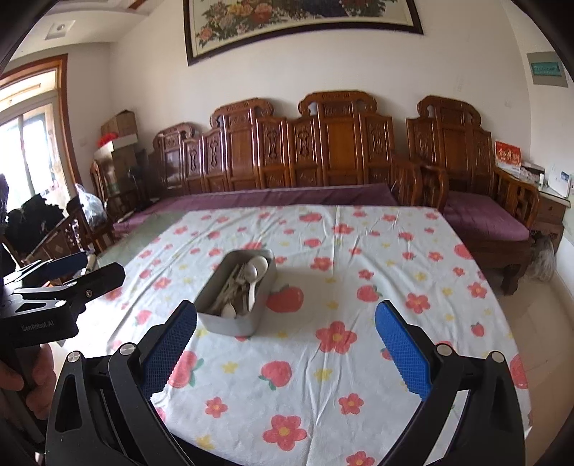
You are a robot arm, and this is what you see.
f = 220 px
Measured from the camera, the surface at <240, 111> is 1384 mm away.
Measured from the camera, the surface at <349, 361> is 298 mm away.
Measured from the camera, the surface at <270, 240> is 656 mm away.
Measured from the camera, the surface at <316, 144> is 1333 mm away.
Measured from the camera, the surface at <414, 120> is 1089 mm away.
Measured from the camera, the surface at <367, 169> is 1286 mm away.
